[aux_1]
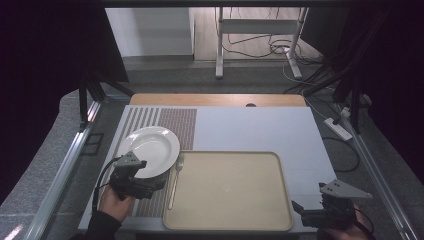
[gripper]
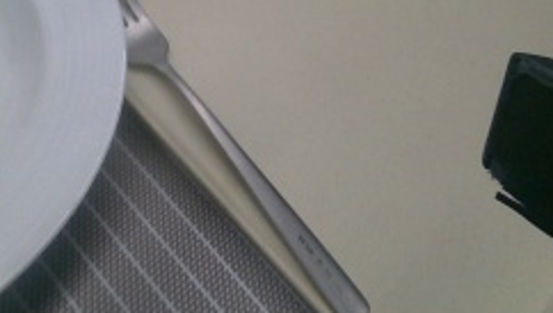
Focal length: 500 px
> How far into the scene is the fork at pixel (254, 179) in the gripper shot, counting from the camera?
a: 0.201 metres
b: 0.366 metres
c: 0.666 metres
a
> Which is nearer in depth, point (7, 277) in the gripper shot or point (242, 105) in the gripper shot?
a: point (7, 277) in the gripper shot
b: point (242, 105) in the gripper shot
a
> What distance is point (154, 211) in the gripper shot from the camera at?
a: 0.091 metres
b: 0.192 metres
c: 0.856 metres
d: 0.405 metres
b
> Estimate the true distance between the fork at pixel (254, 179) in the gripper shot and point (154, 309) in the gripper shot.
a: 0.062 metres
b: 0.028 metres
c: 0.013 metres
a
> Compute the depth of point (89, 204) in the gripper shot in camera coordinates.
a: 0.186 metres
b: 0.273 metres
a
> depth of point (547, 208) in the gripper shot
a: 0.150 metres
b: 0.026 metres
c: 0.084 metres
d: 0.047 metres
c
